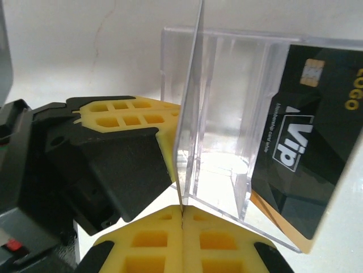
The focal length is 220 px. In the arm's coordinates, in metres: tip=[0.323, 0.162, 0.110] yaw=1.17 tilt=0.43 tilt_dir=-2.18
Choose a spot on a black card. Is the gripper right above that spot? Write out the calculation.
Black card: pixel (301, 142)
Where the gripper would land: (234, 137)
Offset right in the image ~ 0.042 m
Offset up in the image ~ 0.024 m (measured in the arm's xy plane; from this camera angle, the point appears below the landing spot)
Image right, in the arm's axes = (cos(yaw), sin(yaw)) = (cos(1.17), sin(1.17)) = (0.390, 0.921)
Image up, in the arm's axes = (-sin(yaw), cos(yaw)) = (-0.921, 0.390)
Move = offset right * image right + offset up * image up = 0.042 * (0.390, 0.921) + 0.024 * (-0.921, 0.390) = (-0.006, 0.048) m
Target = tip + move = (0.323, 0.162) + (-0.006, 0.048) = (0.317, 0.210) m
Length of the move = sqrt((-0.006)**2 + 0.048**2) = 0.048 m
Lined up (within 0.02 m)? 0.048 >= 0.02, so no
